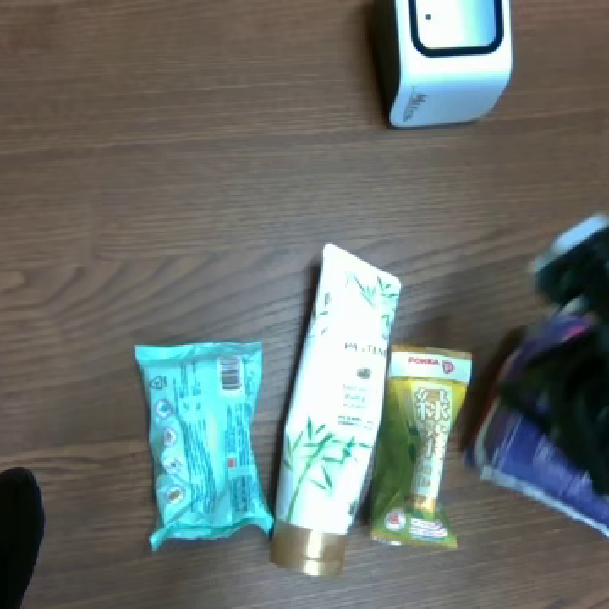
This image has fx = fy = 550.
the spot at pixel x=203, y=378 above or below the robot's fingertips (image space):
above
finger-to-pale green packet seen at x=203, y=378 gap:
0.281m
